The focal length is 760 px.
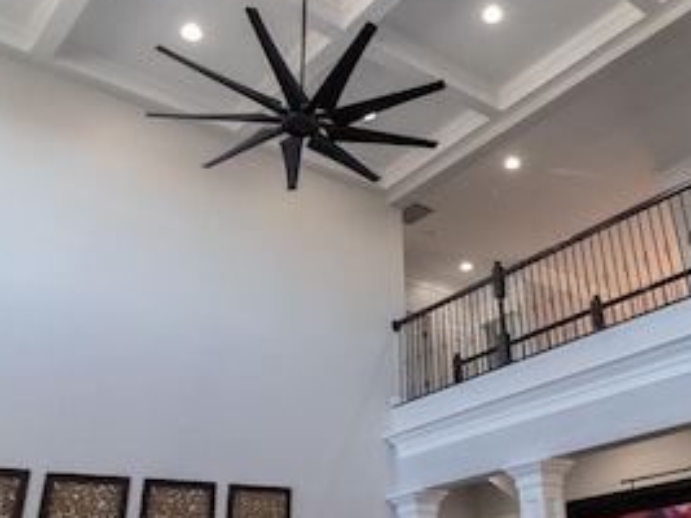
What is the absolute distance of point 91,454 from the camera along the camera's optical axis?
18.4ft

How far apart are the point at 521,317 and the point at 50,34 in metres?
5.39

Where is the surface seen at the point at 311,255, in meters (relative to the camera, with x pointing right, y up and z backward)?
(-0.27, 0.03, -7.40)

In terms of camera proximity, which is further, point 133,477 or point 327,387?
point 327,387

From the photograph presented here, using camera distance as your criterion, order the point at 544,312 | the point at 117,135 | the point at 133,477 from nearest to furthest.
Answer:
the point at 133,477, the point at 117,135, the point at 544,312

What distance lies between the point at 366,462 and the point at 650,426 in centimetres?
278

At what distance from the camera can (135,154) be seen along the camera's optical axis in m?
6.72

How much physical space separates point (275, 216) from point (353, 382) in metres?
1.70

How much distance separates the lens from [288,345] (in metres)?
6.86

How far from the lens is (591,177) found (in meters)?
7.97

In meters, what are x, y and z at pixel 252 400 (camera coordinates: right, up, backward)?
(-0.72, -1.16, -6.44)

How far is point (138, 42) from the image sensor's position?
6.43 metres

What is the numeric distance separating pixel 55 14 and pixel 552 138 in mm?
4377

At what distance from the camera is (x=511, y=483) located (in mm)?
6118

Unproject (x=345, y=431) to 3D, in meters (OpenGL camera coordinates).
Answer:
(0.04, -1.52, -6.81)

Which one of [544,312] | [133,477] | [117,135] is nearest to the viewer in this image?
[133,477]

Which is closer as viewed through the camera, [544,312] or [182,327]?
[182,327]

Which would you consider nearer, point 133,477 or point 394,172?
point 133,477

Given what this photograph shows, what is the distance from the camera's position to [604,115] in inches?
276

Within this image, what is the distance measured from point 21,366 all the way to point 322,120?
2.70m

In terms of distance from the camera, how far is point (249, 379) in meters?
6.51

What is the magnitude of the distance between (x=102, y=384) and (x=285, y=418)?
1487 millimetres

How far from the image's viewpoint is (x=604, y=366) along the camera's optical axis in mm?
5163
